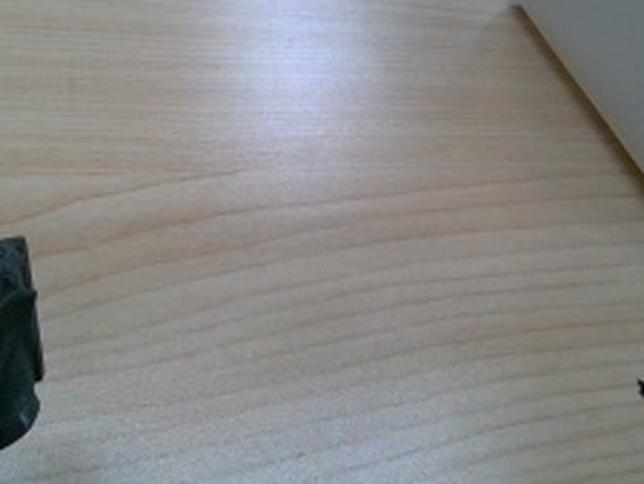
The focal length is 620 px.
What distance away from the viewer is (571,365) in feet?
0.479

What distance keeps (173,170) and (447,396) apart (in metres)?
0.087

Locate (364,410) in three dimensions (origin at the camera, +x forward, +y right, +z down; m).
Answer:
(0.128, 0.009, 0.035)

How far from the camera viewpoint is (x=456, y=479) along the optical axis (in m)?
0.123

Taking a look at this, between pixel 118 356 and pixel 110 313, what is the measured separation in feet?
0.035

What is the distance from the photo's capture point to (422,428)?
0.128 m

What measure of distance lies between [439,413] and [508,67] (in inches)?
5.47

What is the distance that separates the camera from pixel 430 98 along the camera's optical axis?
0.201 metres

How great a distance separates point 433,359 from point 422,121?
0.269ft

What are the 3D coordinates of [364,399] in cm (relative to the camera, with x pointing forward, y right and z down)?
(12.9, 0.9, 3.3)

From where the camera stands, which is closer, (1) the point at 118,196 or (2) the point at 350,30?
(1) the point at 118,196

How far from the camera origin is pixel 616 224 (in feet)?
0.592

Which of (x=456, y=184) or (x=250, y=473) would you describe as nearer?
(x=250, y=473)

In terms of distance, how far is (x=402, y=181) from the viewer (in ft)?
0.570

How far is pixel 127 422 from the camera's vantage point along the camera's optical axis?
11.6cm

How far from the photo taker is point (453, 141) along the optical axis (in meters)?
0.189

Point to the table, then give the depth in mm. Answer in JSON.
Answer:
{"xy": [247, 121], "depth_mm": 176}

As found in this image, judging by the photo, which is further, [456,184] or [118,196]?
[456,184]
